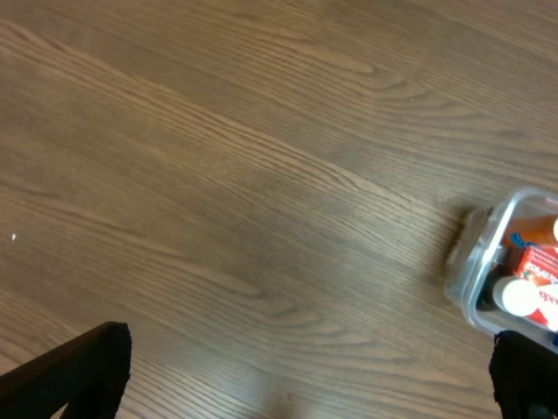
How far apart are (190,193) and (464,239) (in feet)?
1.03

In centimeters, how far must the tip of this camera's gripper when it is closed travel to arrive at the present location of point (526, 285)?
27.6

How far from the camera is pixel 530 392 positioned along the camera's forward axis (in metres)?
0.07

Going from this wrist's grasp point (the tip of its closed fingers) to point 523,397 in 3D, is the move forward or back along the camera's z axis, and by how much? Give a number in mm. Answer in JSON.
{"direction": "back", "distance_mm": 17}

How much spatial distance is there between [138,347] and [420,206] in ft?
1.16

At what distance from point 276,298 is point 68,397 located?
0.35 m

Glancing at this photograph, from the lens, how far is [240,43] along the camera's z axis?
0.44 meters

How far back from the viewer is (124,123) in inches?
17.69

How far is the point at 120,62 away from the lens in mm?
454

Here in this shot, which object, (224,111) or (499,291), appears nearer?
(499,291)

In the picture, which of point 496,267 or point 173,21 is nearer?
point 496,267

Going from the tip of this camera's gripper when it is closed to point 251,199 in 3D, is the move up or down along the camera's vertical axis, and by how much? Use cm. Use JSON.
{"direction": "up", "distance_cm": 4.5}

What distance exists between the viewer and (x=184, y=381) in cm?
42.7

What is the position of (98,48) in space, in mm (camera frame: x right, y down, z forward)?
(-210, -188, 457)

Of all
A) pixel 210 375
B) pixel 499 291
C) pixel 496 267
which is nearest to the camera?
pixel 499 291

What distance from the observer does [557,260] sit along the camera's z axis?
1.195ft

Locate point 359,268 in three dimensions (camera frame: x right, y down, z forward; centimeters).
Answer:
(9.1, 6.6, 41.6)

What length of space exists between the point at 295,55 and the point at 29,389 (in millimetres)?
429

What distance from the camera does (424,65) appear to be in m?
0.42

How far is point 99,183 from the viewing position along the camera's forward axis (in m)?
0.45

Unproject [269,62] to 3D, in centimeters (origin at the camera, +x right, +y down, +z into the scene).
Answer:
(-1.1, -17.0, 43.8)

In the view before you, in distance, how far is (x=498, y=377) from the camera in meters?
0.09

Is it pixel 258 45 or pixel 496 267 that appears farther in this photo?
pixel 258 45

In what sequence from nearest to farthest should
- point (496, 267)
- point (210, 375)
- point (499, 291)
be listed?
point (499, 291), point (496, 267), point (210, 375)

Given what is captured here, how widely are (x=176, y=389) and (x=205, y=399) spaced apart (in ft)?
0.11

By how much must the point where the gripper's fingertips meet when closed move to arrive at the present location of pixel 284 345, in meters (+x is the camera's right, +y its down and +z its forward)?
(-0.001, 0.116, 0.324)

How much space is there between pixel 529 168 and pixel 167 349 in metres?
0.46
